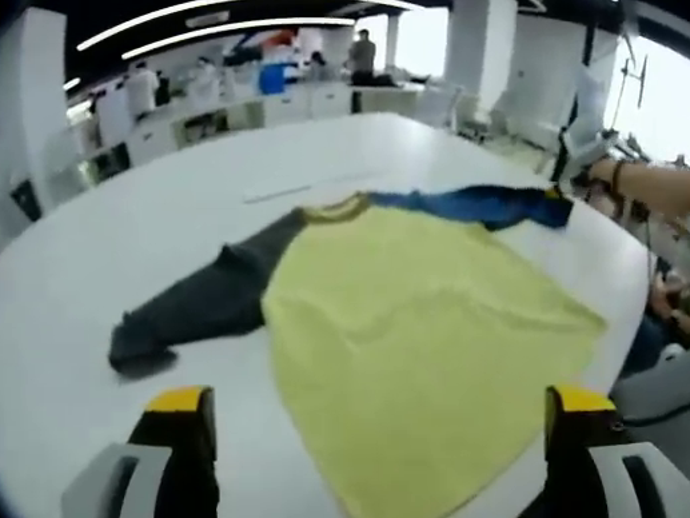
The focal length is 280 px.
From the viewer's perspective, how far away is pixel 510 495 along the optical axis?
0.132m

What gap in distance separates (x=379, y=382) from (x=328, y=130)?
862 mm

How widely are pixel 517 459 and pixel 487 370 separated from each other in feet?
0.307

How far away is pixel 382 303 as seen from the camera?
0.298 m

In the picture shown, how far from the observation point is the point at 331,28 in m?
4.578

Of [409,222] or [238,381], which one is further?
[409,222]

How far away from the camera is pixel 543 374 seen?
0.214 m

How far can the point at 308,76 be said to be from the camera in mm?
3611

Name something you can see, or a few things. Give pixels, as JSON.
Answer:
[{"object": "wide white bench", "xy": [74, 305]}]

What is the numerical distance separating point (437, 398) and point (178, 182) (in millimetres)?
711

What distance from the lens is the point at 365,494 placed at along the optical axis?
0.153 meters

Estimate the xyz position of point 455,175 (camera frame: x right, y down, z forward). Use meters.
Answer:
(0.246, -0.191, 0.586)

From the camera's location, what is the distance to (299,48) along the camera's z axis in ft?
15.137

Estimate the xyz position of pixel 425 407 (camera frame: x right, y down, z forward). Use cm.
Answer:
(6.4, 12.4, 20.6)

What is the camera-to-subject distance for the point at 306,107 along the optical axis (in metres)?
2.125

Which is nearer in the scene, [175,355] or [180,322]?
[175,355]

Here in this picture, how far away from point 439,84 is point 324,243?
2501mm

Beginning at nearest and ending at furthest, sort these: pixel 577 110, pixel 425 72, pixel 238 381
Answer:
pixel 238 381
pixel 577 110
pixel 425 72
